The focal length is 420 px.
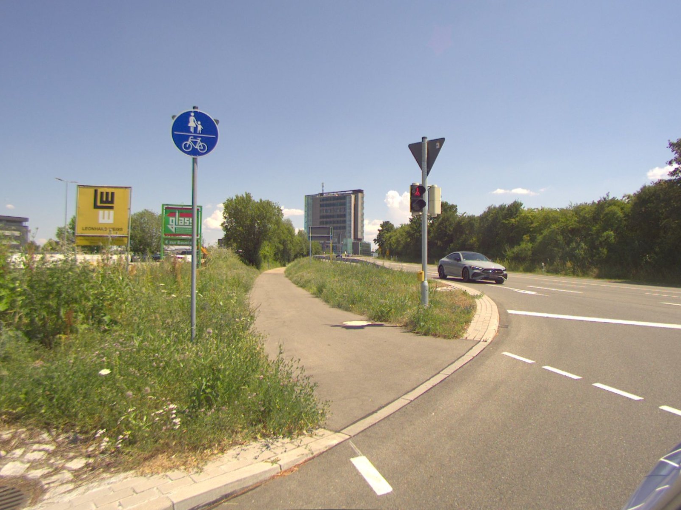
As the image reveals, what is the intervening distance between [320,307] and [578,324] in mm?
6689

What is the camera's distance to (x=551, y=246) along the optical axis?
4318 cm

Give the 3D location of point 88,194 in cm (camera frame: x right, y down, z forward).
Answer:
(-629, -145, 1044)

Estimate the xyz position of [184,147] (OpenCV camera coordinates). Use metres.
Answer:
(-1.98, -1.31, 5.29)

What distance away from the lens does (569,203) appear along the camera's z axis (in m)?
43.8

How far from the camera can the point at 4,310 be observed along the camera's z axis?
638 centimetres

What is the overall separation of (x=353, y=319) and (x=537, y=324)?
12.5ft

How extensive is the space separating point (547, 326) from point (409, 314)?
99.6 inches

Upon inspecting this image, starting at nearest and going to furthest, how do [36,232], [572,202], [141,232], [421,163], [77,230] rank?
[36,232], [421,163], [77,230], [572,202], [141,232]

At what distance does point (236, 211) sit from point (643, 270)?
120 ft

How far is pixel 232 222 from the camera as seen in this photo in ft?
162

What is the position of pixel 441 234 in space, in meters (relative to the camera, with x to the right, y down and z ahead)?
(15.85, -3.11, 66.55)

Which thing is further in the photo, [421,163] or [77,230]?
[77,230]

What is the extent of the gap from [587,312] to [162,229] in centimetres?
1655

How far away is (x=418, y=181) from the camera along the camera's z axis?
8.64m

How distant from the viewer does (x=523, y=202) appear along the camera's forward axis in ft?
170

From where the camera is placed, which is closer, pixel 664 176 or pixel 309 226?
pixel 664 176

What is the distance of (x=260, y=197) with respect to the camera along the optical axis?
44.4 m

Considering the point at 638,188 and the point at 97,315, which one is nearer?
the point at 97,315

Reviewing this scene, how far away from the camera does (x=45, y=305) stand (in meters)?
5.22

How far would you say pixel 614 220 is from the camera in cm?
3722

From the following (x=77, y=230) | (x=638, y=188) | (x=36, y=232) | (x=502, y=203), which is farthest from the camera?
(x=502, y=203)

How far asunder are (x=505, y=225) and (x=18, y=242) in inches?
2045
